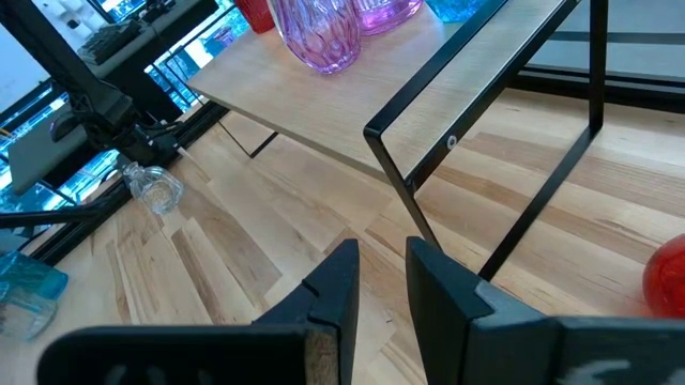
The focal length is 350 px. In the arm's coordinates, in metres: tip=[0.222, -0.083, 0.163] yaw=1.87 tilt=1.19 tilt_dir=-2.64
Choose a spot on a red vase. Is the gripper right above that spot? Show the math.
Red vase: at (665, 268)
Going straight down, the gripper lands: below the picture
Offset right in the picture ≈ 0.115 m
Offset up in the picture ≈ 0.043 m
Picture right, in the arm's axes = (cos(yaw), sin(yaw)) = (cos(1.87), sin(1.87)) = (-0.295, 0.956)
Picture up, in the arm's axes = (-sin(yaw), cos(yaw)) = (-0.956, -0.295)
Move = offset right × picture right + offset up × picture up = 0.115 × (-0.295, 0.956) + 0.043 × (-0.956, -0.295) = (-0.075, 0.097) m
New position = tip + move = (0.222, -0.083) + (-0.075, 0.097) = (0.147, 0.014) m
Length of the move = √((-0.075)² + 0.097²) = 0.123 m
Lined up (within 0.02 m)? 0.123 ≥ 0.02, so no
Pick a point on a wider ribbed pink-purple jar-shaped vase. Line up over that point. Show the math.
Wider ribbed pink-purple jar-shaped vase: at (317, 26)
Going straight down, the gripper lands: below the picture
Offset right in the picture ≈ -0.029 m
Offset up in the picture ≈ 0.188 m
Picture right, in the arm's axes = (cos(yaw), sin(yaw)) = (cos(1.87), sin(1.87)) = (-0.295, 0.956)
Picture up, in the arm's axes = (-sin(yaw), cos(yaw)) = (-0.956, -0.295)
Move = offset right × picture right + offset up × picture up = -0.029 × (-0.295, 0.956) + 0.188 × (-0.956, -0.295) = (-0.171, -0.083) m
New position = tip + move = (0.222, -0.083) + (-0.171, -0.083) = (0.051, -0.166) m
Length of the move = √((-0.171)² + (-0.083)²) = 0.190 m
Lined up already (within 0.02 m)? 0.190 ≥ 0.02, so no
